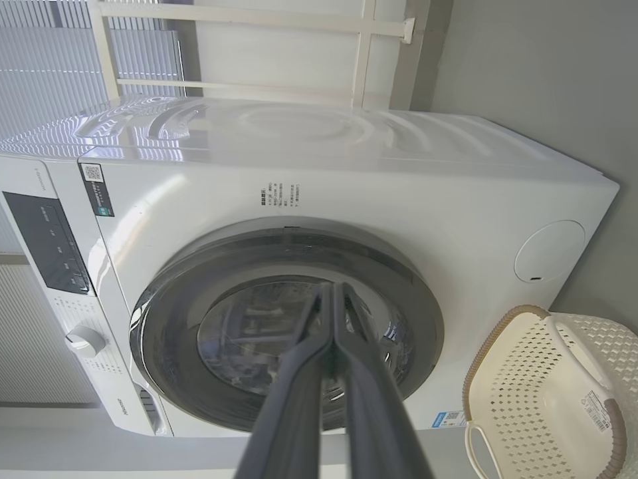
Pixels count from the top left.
Q1. Is point <367, 97> nearer to the point the photo was taken from than point <402, 227>? Return a boolean.
A1. False

Q2. Is point <20, 162> less than 21 inches out from the lens? Return a boolean.
A2. True

Q3. From the camera's point of view, is point <523, 307> more than 34 inches away? Return a boolean.
A3. False

Q4. What depth would a depth sensor at the camera report for point <141, 184>? (Unit: inches) Digits only.
A4. 14.2

Q5. How far away does point <544, 223> sit from the point where this was shot? (Unit: inches) Digits only.
A5. 16.4

